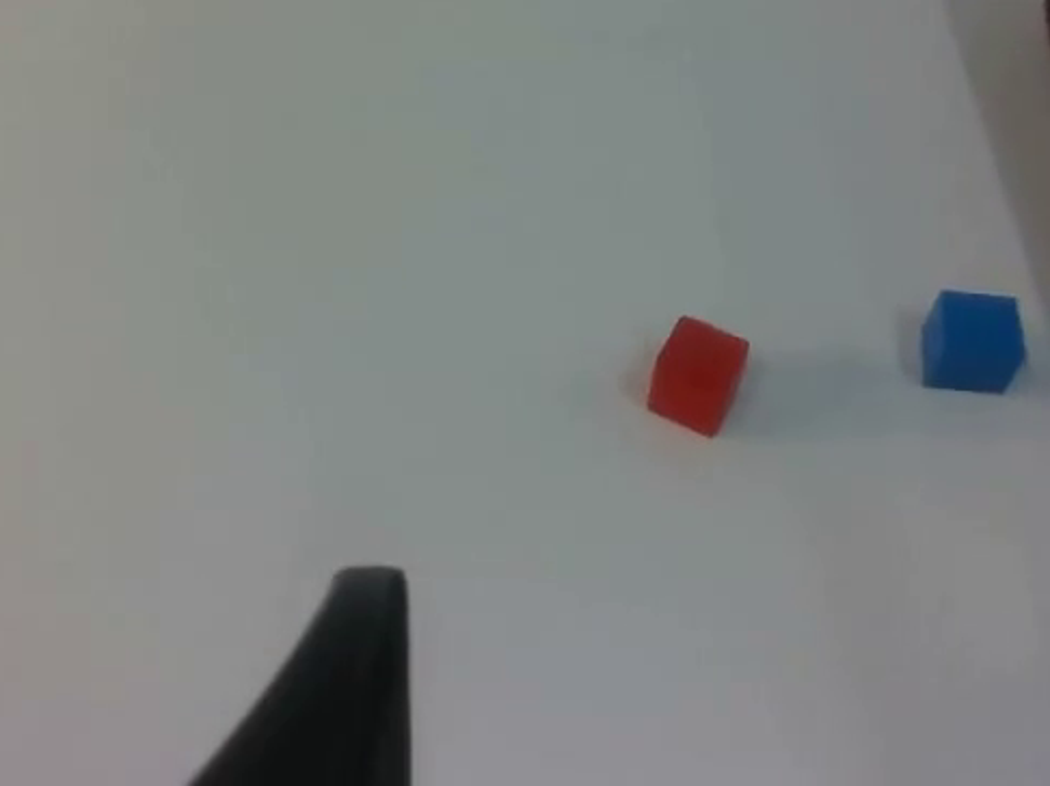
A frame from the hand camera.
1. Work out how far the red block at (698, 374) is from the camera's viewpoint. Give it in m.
Roughly 0.490 metres.
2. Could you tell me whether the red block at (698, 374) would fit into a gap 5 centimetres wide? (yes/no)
yes
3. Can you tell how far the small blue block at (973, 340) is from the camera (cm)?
Somewhere near 50.2 centimetres.
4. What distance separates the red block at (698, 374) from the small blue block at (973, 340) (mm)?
About 106 millimetres, straight-line.
